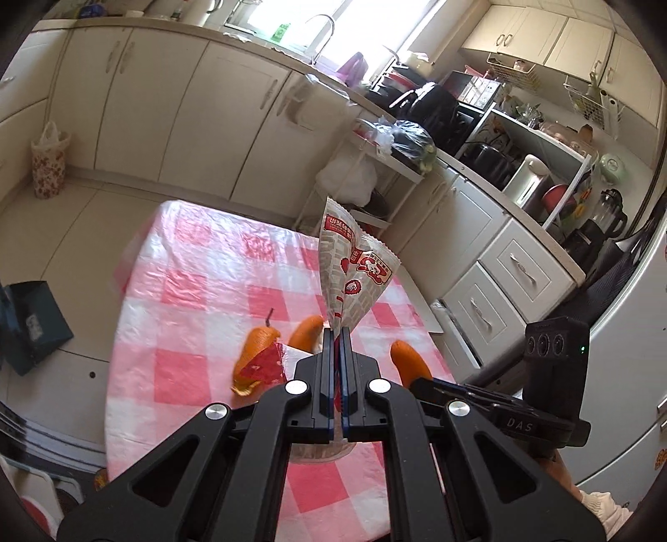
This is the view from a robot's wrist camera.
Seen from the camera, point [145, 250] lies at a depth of 27 cm.
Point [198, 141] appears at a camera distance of 88 cm.
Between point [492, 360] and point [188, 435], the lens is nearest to point [188, 435].
